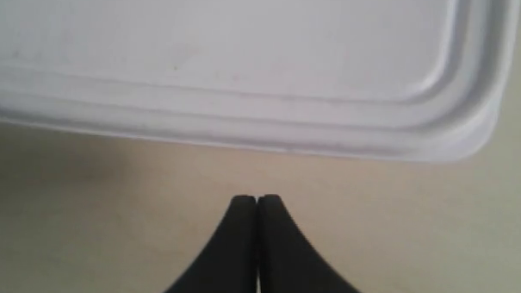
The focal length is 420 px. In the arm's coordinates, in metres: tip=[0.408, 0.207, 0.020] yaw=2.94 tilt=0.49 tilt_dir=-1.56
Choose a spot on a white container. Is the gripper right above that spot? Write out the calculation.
White container: at (335, 36)
Where the gripper would land: (266, 209)
Gap right in the image ≈ 0.027 m
Gap up in the image ≈ 0.071 m
Image right, in the arm's axes = (cos(yaw), sin(yaw)) = (cos(2.94), sin(2.94)) = (-0.980, 0.200)
Image up, in the arm's axes = (-sin(yaw), cos(yaw)) = (-0.200, -0.980)
Move = gap right * image right + gap up * image up = 0.027 * (-0.980, 0.200) + 0.071 * (-0.200, -0.980) = (-0.041, -0.064) m
New position = tip + move = (0.408, 0.207) + (-0.041, -0.064) = (0.367, 0.143) m
Length of the move = sqrt((-0.041)^2 + (-0.064)^2) = 0.076 m
Lined up (within 0.02 m)? 0.076 >= 0.02, so no
